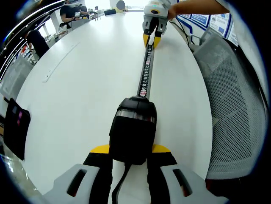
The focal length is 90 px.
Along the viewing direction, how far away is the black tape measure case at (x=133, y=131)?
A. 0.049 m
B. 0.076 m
B. 0.076 m
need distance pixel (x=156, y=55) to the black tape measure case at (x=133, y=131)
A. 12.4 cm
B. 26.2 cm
B. 26.2 cm
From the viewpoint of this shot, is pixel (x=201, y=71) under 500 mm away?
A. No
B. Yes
B. Yes
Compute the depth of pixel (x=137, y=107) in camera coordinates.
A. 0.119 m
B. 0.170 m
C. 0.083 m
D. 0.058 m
C. 0.083 m
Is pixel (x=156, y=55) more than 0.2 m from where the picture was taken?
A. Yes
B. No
A. Yes
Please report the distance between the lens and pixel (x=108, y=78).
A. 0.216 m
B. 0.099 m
A. 0.216 m
